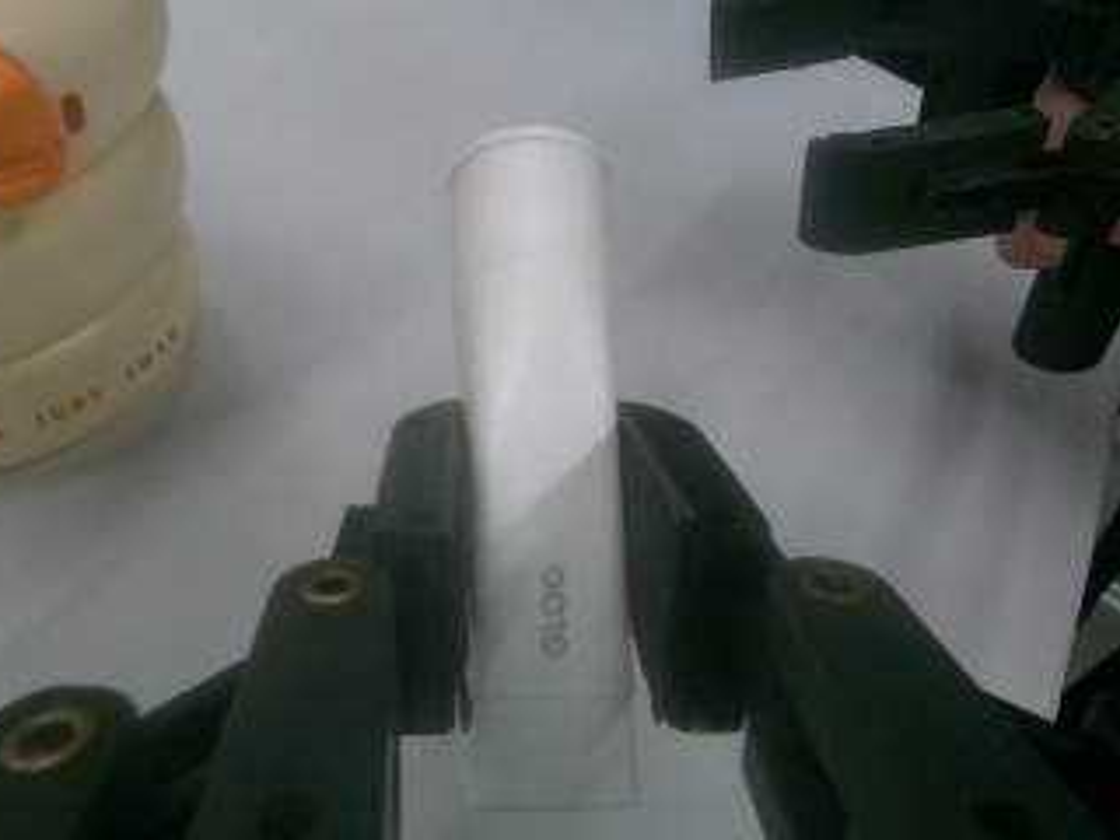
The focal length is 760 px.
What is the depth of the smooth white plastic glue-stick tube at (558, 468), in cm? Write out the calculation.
True size ≈ 1.6 cm
Opposite edges: (475, 471), (619, 467)
Size in the image = sqrt((619 - 475)^2 + (471 - 467)^2) = 144 px
Distance = focal length * true size / size in the image = 760 * 1.6 / 144 = 8.4 cm
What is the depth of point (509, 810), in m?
0.08
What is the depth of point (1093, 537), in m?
0.23
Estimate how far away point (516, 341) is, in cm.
8.5
